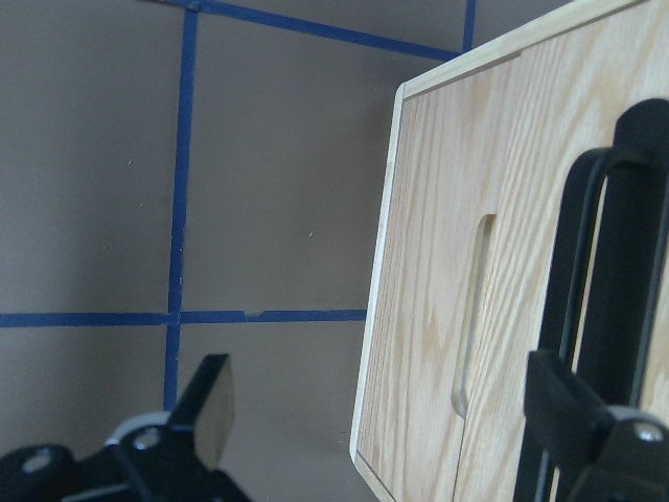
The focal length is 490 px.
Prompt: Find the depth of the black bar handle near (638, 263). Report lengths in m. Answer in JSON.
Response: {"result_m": 0.178}

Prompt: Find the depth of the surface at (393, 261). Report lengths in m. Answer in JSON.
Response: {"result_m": 0.400}

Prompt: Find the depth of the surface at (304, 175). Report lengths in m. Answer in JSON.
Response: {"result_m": 0.405}

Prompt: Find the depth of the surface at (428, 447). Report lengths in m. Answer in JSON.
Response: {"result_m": 0.323}

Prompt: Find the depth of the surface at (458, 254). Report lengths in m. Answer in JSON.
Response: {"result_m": 0.312}

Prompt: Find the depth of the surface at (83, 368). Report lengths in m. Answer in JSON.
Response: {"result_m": 0.364}

